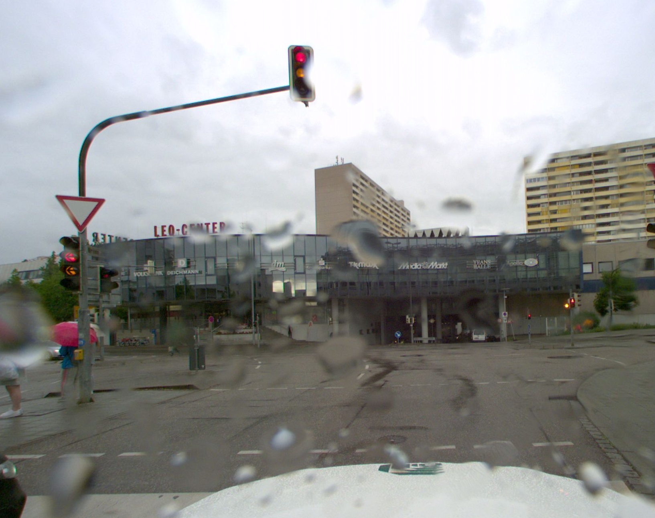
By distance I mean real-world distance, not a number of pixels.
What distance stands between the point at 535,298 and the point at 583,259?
9.92 metres

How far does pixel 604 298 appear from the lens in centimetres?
4059

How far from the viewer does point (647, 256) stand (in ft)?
141

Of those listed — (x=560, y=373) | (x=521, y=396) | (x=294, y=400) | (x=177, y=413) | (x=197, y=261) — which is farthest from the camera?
(x=197, y=261)

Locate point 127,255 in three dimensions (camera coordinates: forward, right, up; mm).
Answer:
(9528, -4180, -6)

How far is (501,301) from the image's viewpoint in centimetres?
4651

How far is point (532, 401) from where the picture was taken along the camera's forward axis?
604cm

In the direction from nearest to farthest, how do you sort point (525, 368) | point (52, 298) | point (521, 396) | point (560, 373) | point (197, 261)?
point (521, 396), point (560, 373), point (525, 368), point (197, 261), point (52, 298)

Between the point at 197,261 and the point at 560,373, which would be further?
the point at 197,261

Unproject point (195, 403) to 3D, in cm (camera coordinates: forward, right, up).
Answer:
(824, -261, -290)

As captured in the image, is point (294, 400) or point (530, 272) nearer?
point (294, 400)

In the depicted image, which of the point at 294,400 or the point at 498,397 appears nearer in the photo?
the point at 498,397

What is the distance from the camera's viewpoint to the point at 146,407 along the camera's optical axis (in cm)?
793

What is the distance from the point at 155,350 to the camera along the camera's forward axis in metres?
41.2

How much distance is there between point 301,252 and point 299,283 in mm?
3471

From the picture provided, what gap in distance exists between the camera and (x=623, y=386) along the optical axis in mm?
6820

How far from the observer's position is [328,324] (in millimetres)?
49472

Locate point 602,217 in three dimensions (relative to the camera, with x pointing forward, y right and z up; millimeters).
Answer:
(6051, 4695, 751)

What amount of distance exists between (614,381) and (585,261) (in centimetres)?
4798

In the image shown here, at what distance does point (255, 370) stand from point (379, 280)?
32.0 m

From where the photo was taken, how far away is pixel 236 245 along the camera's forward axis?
45815 millimetres

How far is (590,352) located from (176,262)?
42.4 metres

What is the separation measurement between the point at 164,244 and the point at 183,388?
340 centimetres
